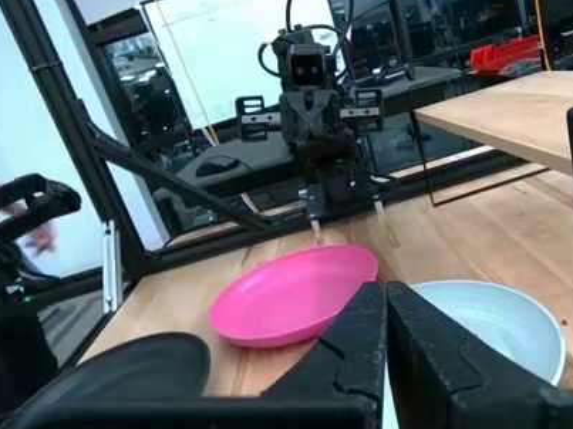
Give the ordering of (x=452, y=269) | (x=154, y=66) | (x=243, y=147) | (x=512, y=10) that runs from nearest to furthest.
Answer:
(x=452, y=269)
(x=243, y=147)
(x=512, y=10)
(x=154, y=66)

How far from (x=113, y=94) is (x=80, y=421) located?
3.980 meters

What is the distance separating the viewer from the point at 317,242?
0.702 meters

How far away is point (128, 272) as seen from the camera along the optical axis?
31.91 inches

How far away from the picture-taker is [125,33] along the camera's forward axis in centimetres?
356.2

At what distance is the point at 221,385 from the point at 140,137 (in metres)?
3.547

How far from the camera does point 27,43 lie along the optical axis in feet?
2.309

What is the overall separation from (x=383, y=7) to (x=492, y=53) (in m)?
1.747

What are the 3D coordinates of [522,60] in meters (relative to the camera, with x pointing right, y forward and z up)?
(1.286, 2.376, 0.842)

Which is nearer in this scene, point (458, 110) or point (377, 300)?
point (377, 300)

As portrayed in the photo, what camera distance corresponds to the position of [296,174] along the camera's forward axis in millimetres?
1117

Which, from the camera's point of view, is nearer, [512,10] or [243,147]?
[243,147]

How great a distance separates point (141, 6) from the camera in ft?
11.297

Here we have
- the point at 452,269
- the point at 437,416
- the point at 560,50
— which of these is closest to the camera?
the point at 437,416

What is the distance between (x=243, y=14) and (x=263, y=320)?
3.172m

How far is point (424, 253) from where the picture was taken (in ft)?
1.796

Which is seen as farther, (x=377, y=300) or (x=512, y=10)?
(x=512, y=10)

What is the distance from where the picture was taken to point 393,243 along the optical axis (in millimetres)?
605

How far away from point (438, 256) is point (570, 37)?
211.8cm

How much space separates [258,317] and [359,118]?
281 millimetres

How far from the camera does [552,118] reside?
1.186ft

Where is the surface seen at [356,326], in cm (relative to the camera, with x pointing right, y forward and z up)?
(1.2, 7.8, -1.9)

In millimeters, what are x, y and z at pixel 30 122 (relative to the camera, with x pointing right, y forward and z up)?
(-1473, 2866, 532)
